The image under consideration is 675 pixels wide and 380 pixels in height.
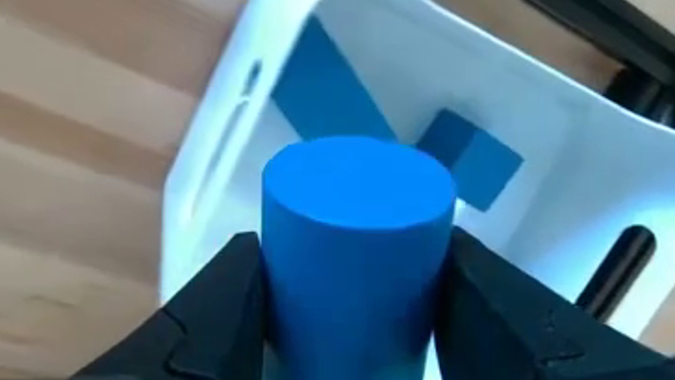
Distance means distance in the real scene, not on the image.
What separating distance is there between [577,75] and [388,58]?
11.1 centimetres

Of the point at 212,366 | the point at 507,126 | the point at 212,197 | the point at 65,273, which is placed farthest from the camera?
the point at 507,126

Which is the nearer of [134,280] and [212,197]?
[212,197]

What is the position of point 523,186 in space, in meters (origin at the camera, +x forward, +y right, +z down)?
(0.314, 0.093, -0.002)

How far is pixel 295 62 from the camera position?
0.691ft

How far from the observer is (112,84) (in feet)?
0.742

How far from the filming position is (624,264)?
280mm

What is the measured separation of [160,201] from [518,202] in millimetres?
179

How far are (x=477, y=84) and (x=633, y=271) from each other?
10.6 centimetres

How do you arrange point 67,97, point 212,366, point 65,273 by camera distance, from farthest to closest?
1. point 65,273
2. point 67,97
3. point 212,366

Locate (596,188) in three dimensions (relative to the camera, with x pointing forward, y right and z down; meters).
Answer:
(0.294, 0.121, -0.001)

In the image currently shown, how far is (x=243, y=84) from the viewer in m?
0.185

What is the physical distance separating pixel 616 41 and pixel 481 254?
0.222m

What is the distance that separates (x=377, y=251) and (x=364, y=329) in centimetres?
1.3

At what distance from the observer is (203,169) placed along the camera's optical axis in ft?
0.647

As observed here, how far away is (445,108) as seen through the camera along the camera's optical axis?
0.900 ft

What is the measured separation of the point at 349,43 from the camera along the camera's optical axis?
9.72 inches

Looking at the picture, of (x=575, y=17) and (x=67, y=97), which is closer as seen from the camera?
(x=67, y=97)

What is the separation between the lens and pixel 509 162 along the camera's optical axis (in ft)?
0.863

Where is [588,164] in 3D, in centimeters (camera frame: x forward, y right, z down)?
(30.0, 12.0, -1.3)

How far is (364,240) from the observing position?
3.15 inches

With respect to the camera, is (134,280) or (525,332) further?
(134,280)
